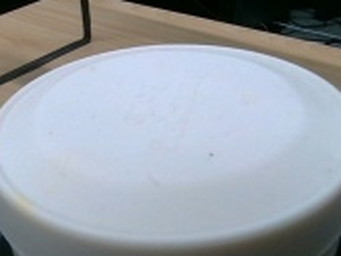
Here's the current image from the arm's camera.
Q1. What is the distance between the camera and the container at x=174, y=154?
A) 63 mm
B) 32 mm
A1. A)

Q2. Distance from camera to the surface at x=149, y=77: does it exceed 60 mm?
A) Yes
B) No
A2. A)

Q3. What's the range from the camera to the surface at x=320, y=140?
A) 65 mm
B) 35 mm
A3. A)

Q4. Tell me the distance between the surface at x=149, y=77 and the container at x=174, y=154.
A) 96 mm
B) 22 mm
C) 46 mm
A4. B)

